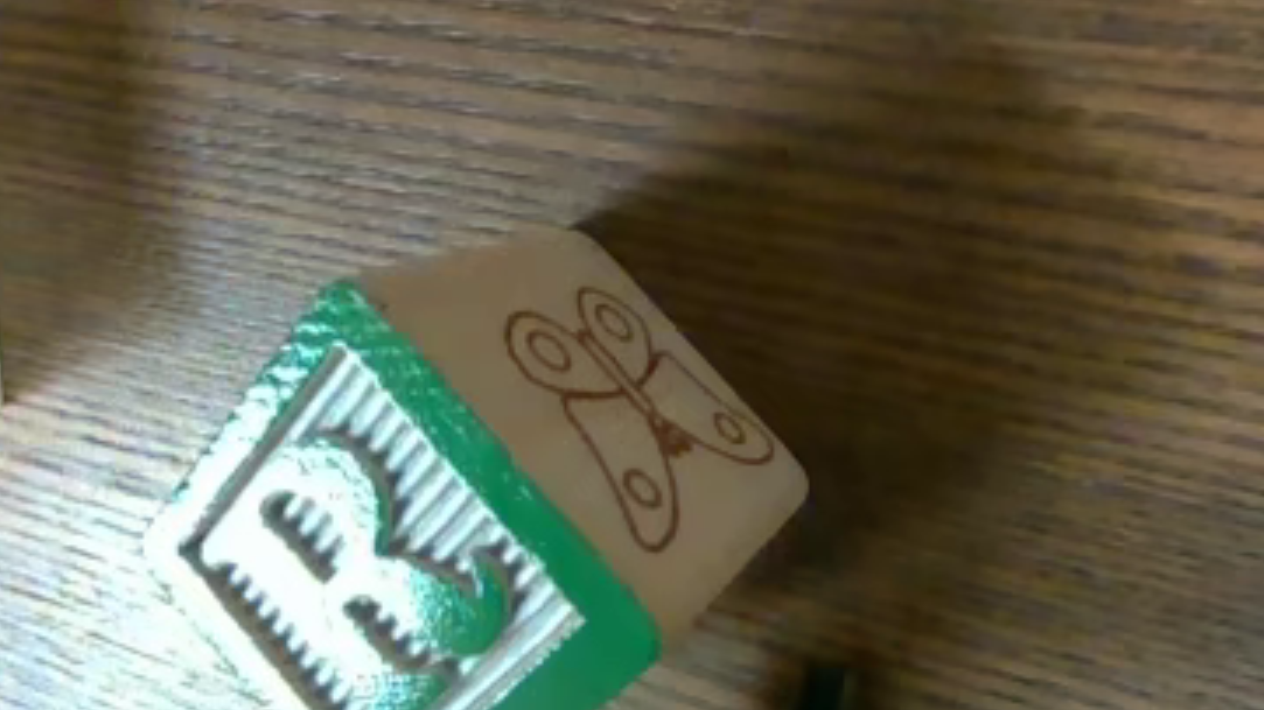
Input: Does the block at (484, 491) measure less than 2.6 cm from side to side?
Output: no
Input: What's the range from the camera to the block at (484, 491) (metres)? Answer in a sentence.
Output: Seen from the camera, the block at (484, 491) lies at a depth of 0.067 m.
